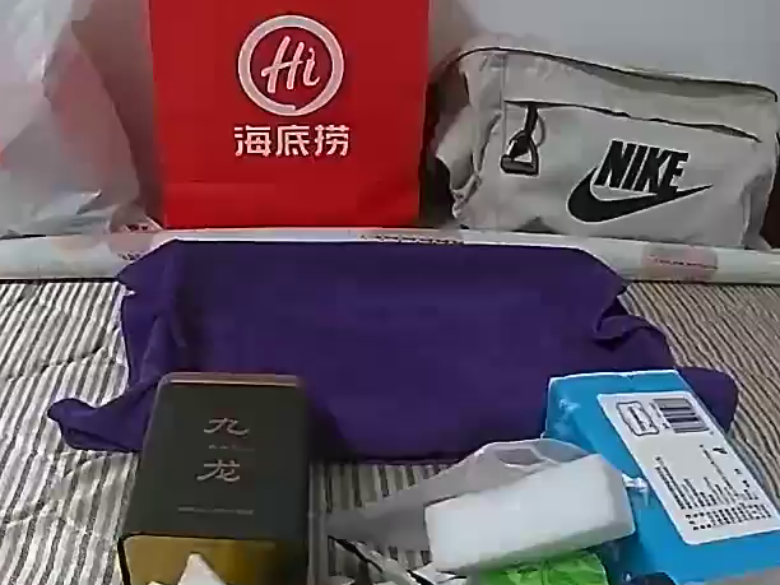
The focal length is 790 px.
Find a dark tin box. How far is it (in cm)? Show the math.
Pixel: (221, 491)
Endpoints: (131, 484), (310, 501)
Size in pixels = √((310 − 131)² + (501 − 484)²) = 180 px
True size ≈ 7.9 cm
Depth = focal length × true size ÷ size in pixels = 790 × 7.9 ÷ 180 = 34.7 cm
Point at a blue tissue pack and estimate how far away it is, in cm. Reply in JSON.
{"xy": [686, 491], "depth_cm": 33.6}
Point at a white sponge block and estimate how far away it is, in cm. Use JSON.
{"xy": [533, 516], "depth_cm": 29.6}
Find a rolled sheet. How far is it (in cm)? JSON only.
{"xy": [718, 268], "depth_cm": 62.8}
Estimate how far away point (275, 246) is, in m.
0.596
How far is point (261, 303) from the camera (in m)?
0.582
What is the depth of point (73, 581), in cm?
36.5
